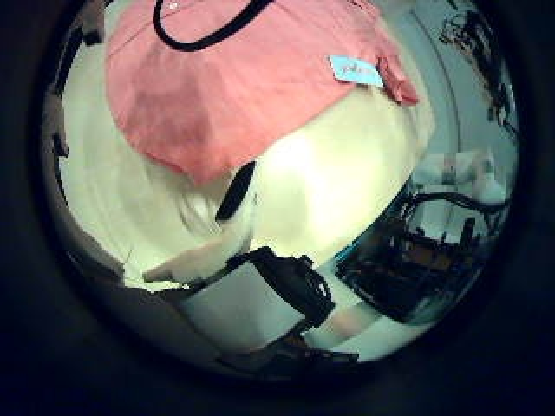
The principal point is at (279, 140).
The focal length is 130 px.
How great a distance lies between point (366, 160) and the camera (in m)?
0.162

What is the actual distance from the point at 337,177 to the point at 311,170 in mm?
38

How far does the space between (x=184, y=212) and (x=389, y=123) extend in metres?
0.314

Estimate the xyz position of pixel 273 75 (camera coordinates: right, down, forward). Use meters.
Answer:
(-0.007, -0.067, 0.127)

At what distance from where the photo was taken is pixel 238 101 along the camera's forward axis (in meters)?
0.114

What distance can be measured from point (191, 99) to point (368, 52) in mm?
281

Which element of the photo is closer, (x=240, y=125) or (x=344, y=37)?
(x=240, y=125)

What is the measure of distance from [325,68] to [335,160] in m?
0.116

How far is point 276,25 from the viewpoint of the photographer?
129 millimetres

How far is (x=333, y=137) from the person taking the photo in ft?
0.476

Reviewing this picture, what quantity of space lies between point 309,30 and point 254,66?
10.7cm

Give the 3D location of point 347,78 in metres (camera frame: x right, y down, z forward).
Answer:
(0.088, -0.080, 0.148)

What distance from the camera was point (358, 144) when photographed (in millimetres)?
158

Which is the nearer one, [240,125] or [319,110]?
[240,125]

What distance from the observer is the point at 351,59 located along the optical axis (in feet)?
0.508

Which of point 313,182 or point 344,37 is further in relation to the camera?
point 344,37

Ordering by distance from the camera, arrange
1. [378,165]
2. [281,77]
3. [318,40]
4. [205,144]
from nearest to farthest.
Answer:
[205,144] → [281,77] → [318,40] → [378,165]

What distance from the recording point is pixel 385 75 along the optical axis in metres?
0.171

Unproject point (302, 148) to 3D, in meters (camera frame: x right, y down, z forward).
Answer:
(0.023, 0.008, 0.131)

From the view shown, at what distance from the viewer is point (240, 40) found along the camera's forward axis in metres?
0.113

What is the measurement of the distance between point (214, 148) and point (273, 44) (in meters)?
0.126

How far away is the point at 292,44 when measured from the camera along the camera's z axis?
13.5 centimetres

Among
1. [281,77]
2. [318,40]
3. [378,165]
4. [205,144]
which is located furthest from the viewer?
[378,165]
